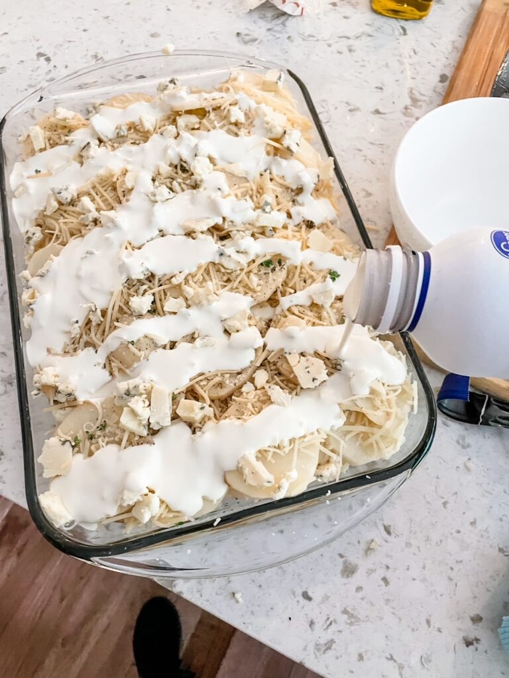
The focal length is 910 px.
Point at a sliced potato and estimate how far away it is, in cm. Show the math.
Location: (280, 473)
Opposite edges: (232, 488), (317, 459)
Apparent span = √((317 − 232)² + (488 − 459)²) = 90 px
Physical span ≈ 5.0 cm
Depth = focal length × physical span / apparent span = 910 × 5.0 / 90 = 50.6 cm
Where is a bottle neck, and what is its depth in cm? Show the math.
Location: (389, 289)
Opposite edges: (360, 324), (419, 252)
Apparent span = √((419 − 360)² + (324 − 252)²) = 93 px
Physical span ≈ 4.5 cm
Depth = focal length × physical span / apparent span = 910 × 4.5 / 93 = 44.0 cm
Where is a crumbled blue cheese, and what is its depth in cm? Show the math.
Location: (56, 457)
Opposite edges: (51, 477), (60, 438)
Apparent span = √((60 − 51)² + (477 − 438)²) = 40 px
Physical span ≈ 2.3 cm
Depth = focal length × physical span / apparent span = 910 × 2.3 / 40 = 52.3 cm
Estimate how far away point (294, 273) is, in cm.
56.2
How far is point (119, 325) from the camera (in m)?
0.54
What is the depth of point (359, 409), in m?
0.52
